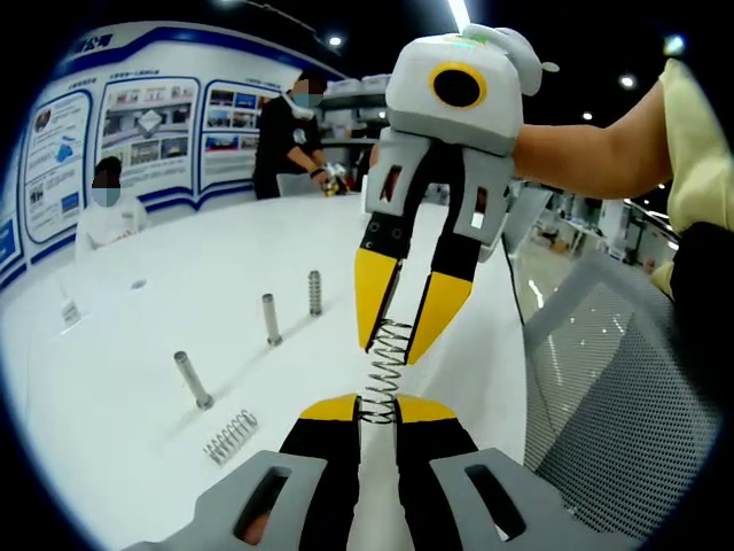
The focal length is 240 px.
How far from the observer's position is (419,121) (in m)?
0.11

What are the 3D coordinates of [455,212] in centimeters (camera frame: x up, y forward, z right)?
(3.6, 12.0, 4.5)

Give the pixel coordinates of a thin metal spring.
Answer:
[388, 370]

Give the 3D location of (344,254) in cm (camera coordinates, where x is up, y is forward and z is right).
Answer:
(5.8, 51.3, -5.7)

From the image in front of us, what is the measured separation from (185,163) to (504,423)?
2.46m

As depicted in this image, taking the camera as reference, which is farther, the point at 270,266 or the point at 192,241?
the point at 192,241

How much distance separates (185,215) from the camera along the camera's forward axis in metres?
1.67

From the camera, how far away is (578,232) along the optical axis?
3571 millimetres

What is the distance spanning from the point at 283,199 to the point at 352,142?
1.32 m

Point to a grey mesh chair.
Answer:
(618, 379)

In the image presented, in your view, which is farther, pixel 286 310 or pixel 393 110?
pixel 286 310

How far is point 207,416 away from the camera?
0.485 ft

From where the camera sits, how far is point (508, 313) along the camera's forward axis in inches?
13.79

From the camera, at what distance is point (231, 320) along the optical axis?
269 mm

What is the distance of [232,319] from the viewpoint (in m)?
0.27

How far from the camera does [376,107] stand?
229.2 cm

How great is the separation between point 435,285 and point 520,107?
106 mm

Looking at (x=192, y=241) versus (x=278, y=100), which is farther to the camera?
(x=278, y=100)

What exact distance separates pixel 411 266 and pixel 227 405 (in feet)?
1.33
